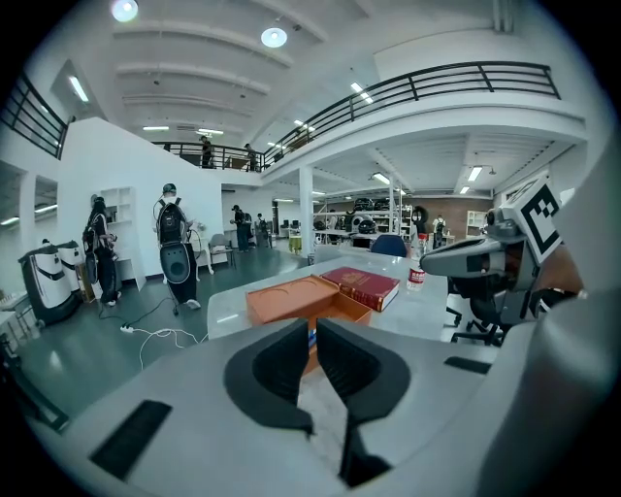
- Estimate how far from the lens point x=270, y=223 is. (Unit: feet) Just the number.
= 18.4
- checking depth order, point x=345, y=325 or the container seen at x=291, y=299 nearer the camera?
= point x=345, y=325
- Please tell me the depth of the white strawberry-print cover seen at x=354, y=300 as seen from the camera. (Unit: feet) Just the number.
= no white strawberry-print cover visible
- what is distance of point x=213, y=195 to the camera
(Unit: feet) Just the number.
= 9.0
